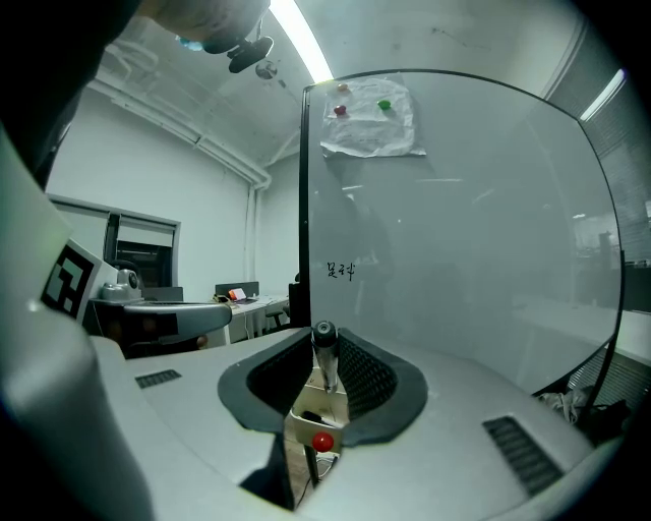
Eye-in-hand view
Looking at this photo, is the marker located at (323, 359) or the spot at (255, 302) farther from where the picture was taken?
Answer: I think the spot at (255, 302).
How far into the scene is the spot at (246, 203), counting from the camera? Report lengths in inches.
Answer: Roughly 97.0 in.
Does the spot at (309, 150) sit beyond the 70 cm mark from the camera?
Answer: no
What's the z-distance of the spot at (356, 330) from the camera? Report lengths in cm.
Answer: I'd estimate 25.0 cm.
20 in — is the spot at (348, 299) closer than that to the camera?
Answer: yes
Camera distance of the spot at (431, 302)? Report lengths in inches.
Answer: The depth is 8.5 in.
